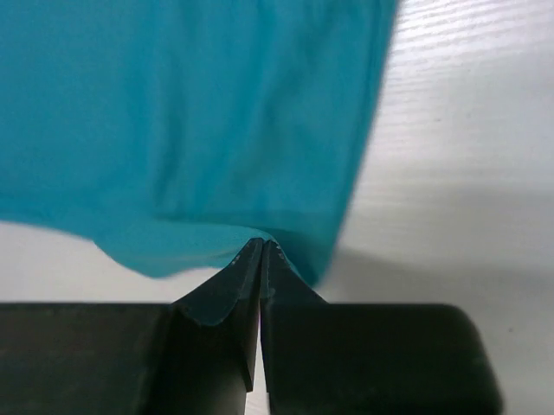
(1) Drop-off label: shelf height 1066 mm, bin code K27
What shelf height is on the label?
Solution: 1066 mm
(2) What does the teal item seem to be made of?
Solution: soft fabric
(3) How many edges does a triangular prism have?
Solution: nine
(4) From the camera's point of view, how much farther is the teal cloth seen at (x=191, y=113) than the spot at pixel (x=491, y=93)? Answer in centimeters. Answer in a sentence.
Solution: Behind the spot at pixel (x=491, y=93), at a greater camera distance, sits the teal cloth seen at (x=191, y=113), by 7.2cm.
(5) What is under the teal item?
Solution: a pale, smooth surface
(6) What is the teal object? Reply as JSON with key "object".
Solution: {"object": "cloth"}
